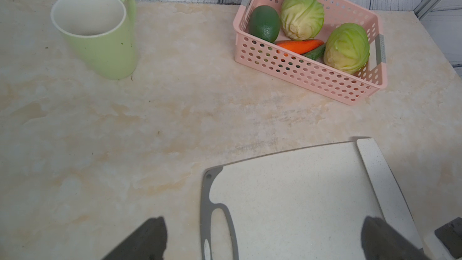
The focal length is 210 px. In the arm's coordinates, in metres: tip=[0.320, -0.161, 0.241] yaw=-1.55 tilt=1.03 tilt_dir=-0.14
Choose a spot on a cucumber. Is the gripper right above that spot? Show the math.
Cucumber: at (318, 52)
Where the gripper would land: (214, 231)
Gap right in the image ≈ 0.190 m
Gap up in the image ≈ 0.312 m
Image right, in the arm's axes = (cos(yaw), sin(yaw)) = (cos(-1.55), sin(-1.55)) = (0.021, -1.000)
Image up, in the arm's axes = (-sin(yaw), cos(yaw)) = (1.000, 0.021)
Move = gap right × image right + gap up × image up = 0.190 × (0.021, -1.000) + 0.312 × (1.000, 0.021) = (0.316, -0.183) m
Target = tip + move = (0.320, -0.161) + (0.316, -0.183) = (0.636, -0.344) m
Distance to move = √(0.316² + (-0.183)²) = 0.365 m
Lined up (within 0.02 m)? 0.365 ≥ 0.02, so no
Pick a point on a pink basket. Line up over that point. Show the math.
Pink basket: at (260, 55)
Where the gripper would land: (214, 231)
Gap right in the image ≈ 0.052 m
Gap up in the image ≈ 0.254 m
Image right, in the arm's axes = (cos(yaw), sin(yaw)) = (cos(-1.55), sin(-1.55)) = (0.021, -1.000)
Image up, in the arm's axes = (-sin(yaw), cos(yaw)) = (1.000, 0.021)
Move = gap right × image right + gap up × image up = 0.052 × (0.021, -1.000) + 0.254 × (1.000, 0.021) = (0.255, -0.047) m
Target = tip + move = (0.320, -0.161) + (0.255, -0.047) = (0.575, -0.208) m
Distance to move = √(0.255² + (-0.047)²) = 0.259 m
Already lined up (within 0.02 m)? 0.259 ≥ 0.02, so no
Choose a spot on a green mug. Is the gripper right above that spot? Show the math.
Green mug: at (92, 17)
Where the gripper would land: (214, 231)
Gap right in the image ≈ -0.202 m
Gap up in the image ≈ 0.243 m
Image right, in the arm's axes = (cos(yaw), sin(yaw)) = (cos(-1.55), sin(-1.55)) = (0.021, -1.000)
Image up, in the arm's axes = (-sin(yaw), cos(yaw)) = (1.000, 0.021)
Move = gap right × image right + gap up × image up = -0.202 × (0.021, -1.000) + 0.243 × (1.000, 0.021) = (0.239, 0.207) m
Target = tip + move = (0.320, -0.161) + (0.239, 0.207) = (0.559, 0.046) m
Distance to move = √(0.239² + 0.207²) = 0.316 m
Lined up (within 0.02 m)? 0.316 ≥ 0.02, so no
